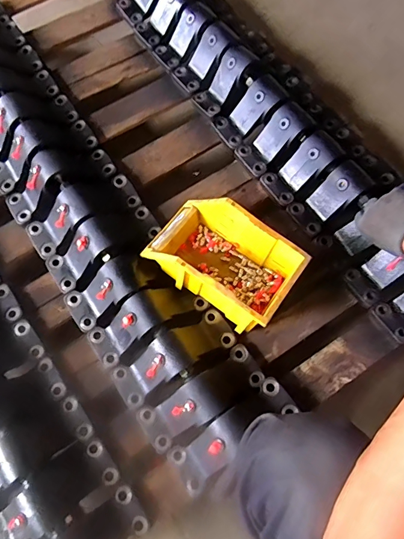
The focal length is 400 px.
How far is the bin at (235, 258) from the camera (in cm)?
70.9
